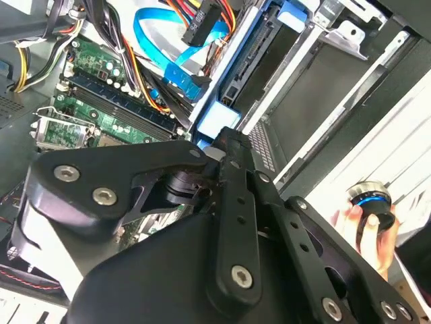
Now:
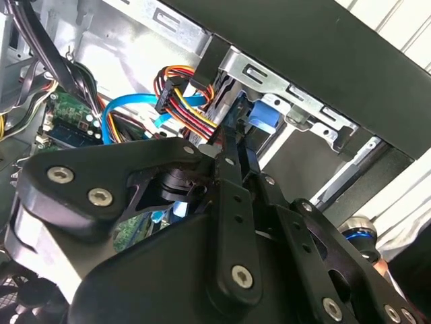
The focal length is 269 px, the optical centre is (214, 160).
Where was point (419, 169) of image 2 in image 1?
out of view
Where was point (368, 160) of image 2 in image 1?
[395, 59]
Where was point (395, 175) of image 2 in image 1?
[423, 72]
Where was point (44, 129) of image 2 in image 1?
[65, 75]
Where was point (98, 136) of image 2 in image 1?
[117, 86]
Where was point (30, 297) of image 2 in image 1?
hidden
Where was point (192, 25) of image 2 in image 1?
out of view
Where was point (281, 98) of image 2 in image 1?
out of view
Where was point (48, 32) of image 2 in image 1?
out of view
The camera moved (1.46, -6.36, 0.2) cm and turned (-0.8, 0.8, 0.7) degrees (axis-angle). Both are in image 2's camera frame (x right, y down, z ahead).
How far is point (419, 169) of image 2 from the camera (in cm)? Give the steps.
In image 1: out of view, so can't triangulate
Depth by eye ~ 36.7 cm
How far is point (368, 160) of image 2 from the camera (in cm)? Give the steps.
In image 1: (395, 59)
Lens distortion: small
With the camera's turn undone = (395, 59) rotated by (0.8, -0.8, -0.7) degrees = (389, 53)
Shift in y = 53 - 160 = -107 px
Pixels from centre = 53 - 160 = -107 px
Depth = (focal length * move down - pixels from centre * move ahead) / shift = (269 * (-6.36) - (-107) * 0.2) / (-107) = (-1710.84 - (-21.4)) / (-107) = -1689.44 / (-107) = 15.8 cm
